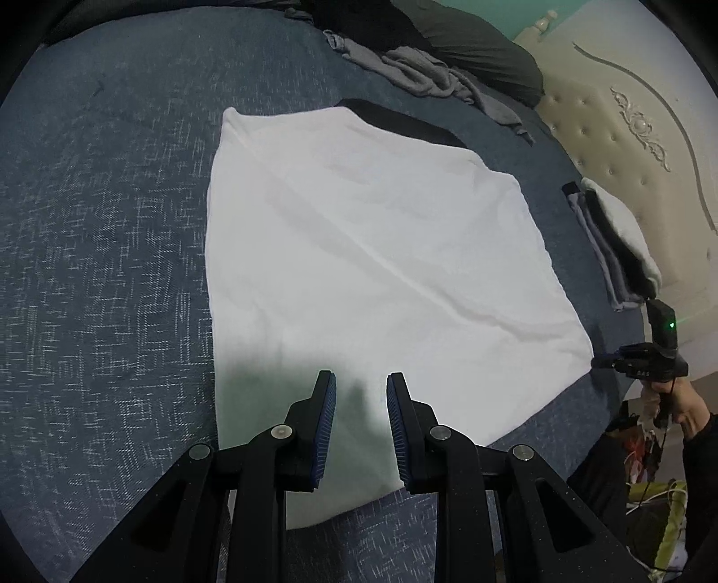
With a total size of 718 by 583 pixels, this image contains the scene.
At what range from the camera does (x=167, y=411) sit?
5.06 inches

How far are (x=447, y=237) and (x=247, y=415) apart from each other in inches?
9.42

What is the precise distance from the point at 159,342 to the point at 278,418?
0.089 meters

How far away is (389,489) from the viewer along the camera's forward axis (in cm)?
16.3

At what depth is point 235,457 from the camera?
0.226ft

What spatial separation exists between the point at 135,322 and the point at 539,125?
3.991 feet

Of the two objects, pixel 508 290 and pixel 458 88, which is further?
pixel 458 88

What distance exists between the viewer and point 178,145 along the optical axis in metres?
0.180

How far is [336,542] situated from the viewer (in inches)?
5.33

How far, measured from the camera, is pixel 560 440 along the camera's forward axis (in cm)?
25.4

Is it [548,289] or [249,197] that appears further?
[548,289]

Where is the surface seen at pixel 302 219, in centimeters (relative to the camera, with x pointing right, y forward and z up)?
(-4.2, 20.4, 6.7)

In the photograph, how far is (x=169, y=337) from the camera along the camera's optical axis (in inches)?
5.68

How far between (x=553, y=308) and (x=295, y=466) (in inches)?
15.51

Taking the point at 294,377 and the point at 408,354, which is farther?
the point at 408,354

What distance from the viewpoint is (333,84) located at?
302mm

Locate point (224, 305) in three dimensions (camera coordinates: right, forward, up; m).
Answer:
(-0.083, 0.160, 0.001)

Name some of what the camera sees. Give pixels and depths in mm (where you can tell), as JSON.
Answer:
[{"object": "white garment", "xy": [369, 251], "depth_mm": 219}, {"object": "dark pillow", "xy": [470, 45]}, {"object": "blue bed cover", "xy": [112, 224]}, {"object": "cream headboard", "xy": [628, 135]}]
